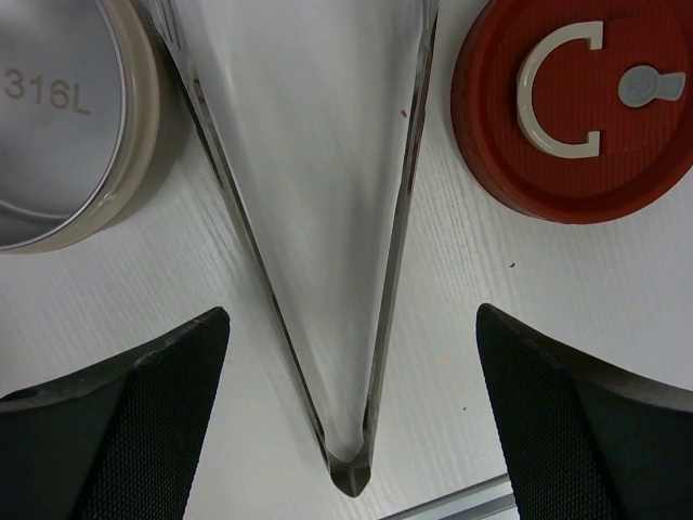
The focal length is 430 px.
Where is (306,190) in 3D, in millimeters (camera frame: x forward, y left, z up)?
(202, 22, 34)

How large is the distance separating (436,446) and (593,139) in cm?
17.8

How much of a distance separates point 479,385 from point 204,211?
17.0 cm

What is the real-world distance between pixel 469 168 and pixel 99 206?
15.8 centimetres

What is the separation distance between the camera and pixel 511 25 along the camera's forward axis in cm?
17.8

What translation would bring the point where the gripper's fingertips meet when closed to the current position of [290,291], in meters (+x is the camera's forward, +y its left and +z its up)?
(0.063, 0.029, 0.003)

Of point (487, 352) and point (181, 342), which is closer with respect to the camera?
point (181, 342)

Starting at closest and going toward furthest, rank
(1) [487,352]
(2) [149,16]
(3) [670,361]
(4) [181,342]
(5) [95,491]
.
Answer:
(5) [95,491] → (4) [181,342] → (1) [487,352] → (2) [149,16] → (3) [670,361]

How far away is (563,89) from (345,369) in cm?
16.8

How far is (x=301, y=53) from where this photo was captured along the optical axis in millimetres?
188

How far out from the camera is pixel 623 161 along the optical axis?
0.196 metres

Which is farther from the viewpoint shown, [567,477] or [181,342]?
[181,342]

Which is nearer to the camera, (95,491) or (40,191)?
(95,491)

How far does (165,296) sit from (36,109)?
0.317ft

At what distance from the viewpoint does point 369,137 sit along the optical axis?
0.650ft

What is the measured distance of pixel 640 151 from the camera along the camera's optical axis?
0.640 ft

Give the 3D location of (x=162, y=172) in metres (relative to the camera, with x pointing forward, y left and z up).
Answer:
(0.195, 0.088, 0.041)

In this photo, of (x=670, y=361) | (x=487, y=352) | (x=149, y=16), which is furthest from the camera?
(x=670, y=361)

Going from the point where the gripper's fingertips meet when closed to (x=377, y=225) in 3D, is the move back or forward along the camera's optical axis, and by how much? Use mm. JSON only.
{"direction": "forward", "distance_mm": 59}

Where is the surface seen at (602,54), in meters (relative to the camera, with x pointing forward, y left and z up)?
(0.181, -0.108, 0.089)

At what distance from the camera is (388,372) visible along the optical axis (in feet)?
0.742

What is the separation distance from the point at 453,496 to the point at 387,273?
0.463ft

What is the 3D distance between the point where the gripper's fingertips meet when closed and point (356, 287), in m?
0.065

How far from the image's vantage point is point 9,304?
0.205 meters

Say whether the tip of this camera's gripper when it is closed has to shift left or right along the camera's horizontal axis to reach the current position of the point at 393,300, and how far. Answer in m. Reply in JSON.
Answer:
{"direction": "right", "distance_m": 0.023}

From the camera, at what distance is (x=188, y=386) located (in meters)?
0.114

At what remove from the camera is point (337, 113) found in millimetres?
195
